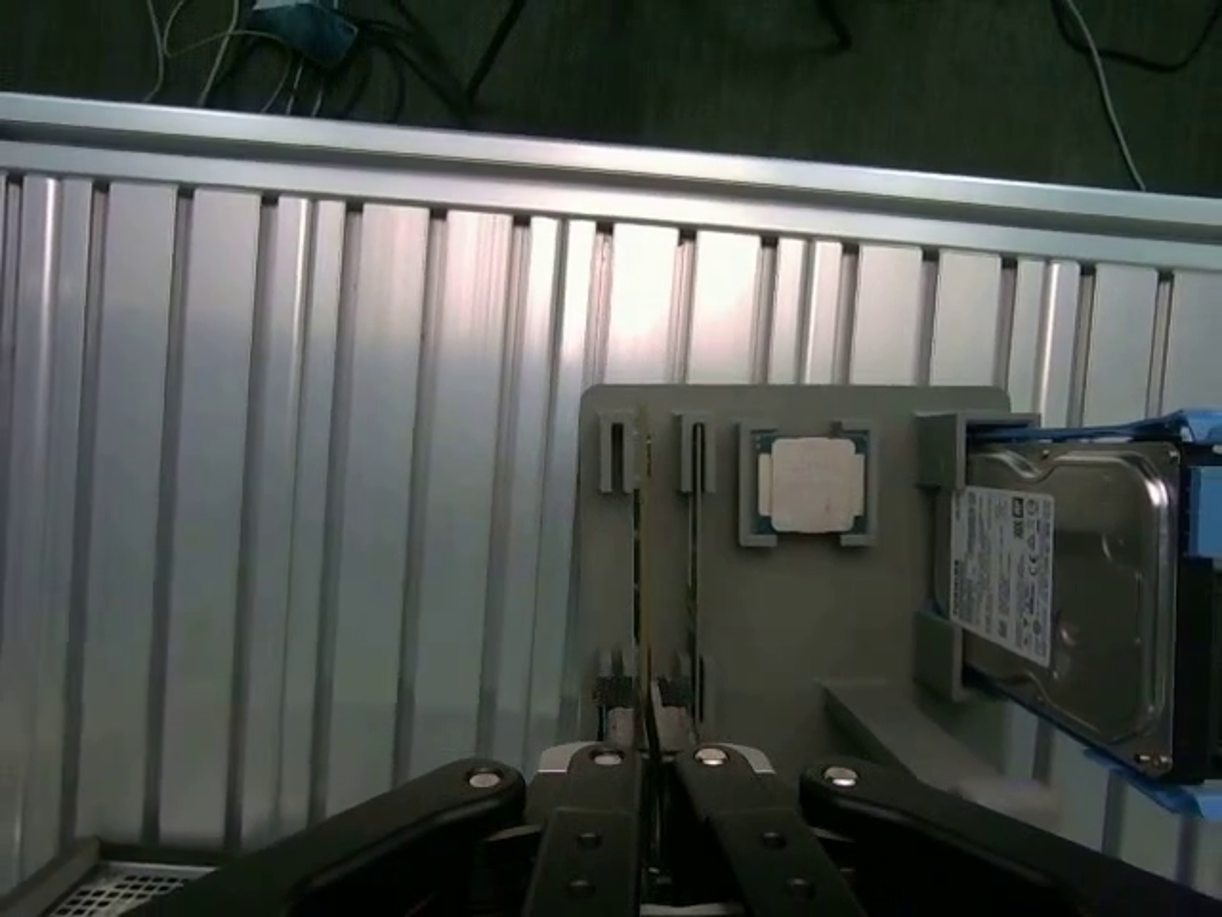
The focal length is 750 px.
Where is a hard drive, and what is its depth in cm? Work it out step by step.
Pixel: (1121, 669)
Opposite edges: (1085, 441), (1089, 743)
Span in the image = sqrt((1089 - 1085)**2 + (743 - 441)**2) = 302 px
Actual span ~ 9.9 cm
Depth = focal length * actual span / span in the image = 750 * 9.9 / 302 = 24.6 cm
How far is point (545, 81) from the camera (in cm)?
116.3
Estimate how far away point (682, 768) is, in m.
0.107
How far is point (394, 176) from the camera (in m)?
0.356
